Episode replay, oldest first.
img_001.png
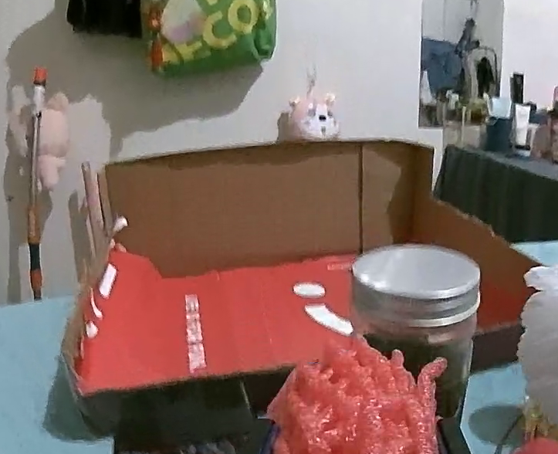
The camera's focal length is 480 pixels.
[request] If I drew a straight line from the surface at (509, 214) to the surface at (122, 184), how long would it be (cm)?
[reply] Around 96.1 centimeters
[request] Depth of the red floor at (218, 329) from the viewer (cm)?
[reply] Around 40.7 centimeters
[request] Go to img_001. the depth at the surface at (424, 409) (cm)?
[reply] Around 10.7 centimeters
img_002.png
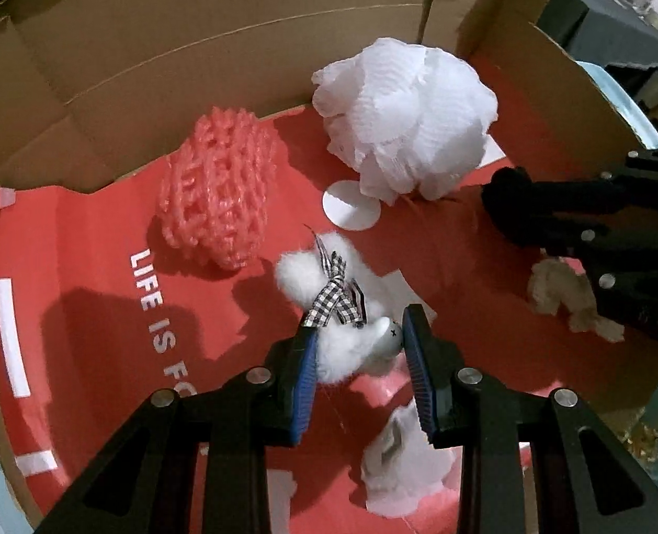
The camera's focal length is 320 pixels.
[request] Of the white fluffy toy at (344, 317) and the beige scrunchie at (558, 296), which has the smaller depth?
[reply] The white fluffy toy
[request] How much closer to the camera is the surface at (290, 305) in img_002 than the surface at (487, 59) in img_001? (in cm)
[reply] 121.4 centimeters
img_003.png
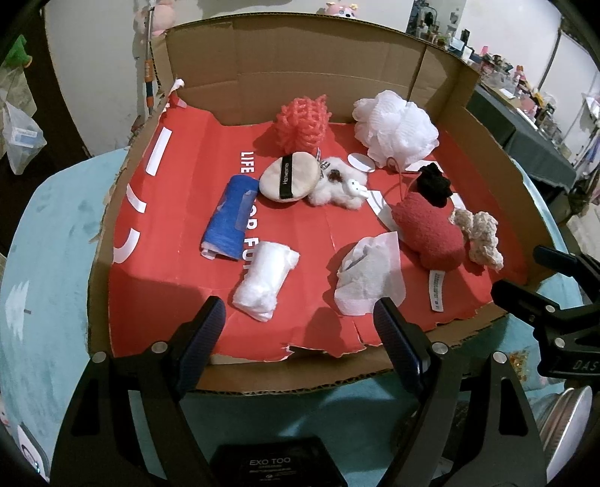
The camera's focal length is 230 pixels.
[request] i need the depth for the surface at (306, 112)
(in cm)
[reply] Around 17.2 centimeters
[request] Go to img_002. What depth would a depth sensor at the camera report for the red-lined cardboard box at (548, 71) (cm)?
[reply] Around 14.7 centimeters
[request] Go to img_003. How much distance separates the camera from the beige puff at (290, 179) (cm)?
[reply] Around 18.0 centimeters
